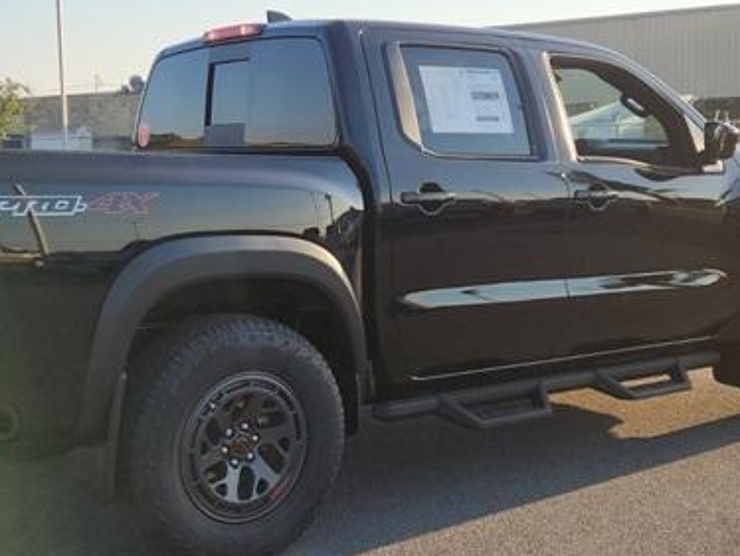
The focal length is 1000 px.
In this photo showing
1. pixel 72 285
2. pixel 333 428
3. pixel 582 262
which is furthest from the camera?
pixel 582 262

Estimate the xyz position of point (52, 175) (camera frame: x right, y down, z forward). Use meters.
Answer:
(-1.01, -0.33, 3.11)

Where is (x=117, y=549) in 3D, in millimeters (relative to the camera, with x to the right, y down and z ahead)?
(-950, 1019, 3765)

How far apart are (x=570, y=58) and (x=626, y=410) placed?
2.11 m

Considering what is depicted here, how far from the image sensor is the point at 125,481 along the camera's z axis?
11.2ft

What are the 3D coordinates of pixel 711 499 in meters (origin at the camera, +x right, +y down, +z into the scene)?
(1.42, 0.92, 4.36)

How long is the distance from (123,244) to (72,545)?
1.29m

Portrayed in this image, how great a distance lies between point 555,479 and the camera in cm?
460

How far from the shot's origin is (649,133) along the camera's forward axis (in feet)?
18.4

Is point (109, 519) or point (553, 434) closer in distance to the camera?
point (109, 519)

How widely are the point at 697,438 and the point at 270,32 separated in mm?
2955

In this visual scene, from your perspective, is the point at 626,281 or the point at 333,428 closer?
the point at 333,428

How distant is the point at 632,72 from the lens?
196 inches

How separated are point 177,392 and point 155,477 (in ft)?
0.95

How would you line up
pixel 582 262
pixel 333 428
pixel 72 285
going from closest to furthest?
pixel 72 285, pixel 333 428, pixel 582 262

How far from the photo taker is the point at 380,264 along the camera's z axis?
392 cm

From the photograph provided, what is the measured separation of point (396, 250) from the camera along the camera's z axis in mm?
3955

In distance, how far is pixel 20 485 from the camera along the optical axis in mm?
4399

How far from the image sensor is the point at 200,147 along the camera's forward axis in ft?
15.2

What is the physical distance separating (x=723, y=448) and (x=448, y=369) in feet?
5.60

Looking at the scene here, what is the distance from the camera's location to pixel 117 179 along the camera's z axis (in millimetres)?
3243

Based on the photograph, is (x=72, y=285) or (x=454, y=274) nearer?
(x=72, y=285)

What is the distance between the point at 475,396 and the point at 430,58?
1.45 meters
